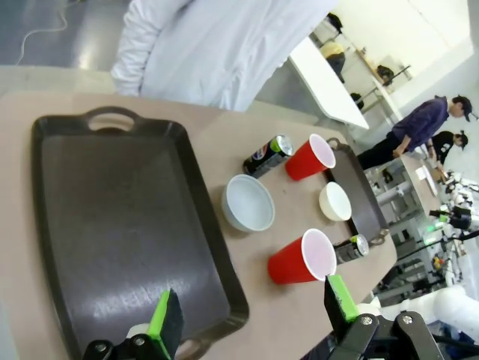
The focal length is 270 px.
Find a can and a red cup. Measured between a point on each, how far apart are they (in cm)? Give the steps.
Can: pixel (277, 150), depth ~ 52.7 cm
Red cup: pixel (313, 157), depth ~ 64.2 cm
Offset across the image ~ 10.5 cm
Depth offset = 64.2 - 52.7 = 11.5 cm
Straight-line distance = sqrt(offset across the image**2 + depth offset**2) = sqrt(10.5**2 + 11.5**2) = 15.6 cm
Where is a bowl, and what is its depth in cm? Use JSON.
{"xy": [247, 202], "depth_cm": 54.6}
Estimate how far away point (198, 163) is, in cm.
52.6
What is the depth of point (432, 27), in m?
2.858
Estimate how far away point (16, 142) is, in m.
0.307
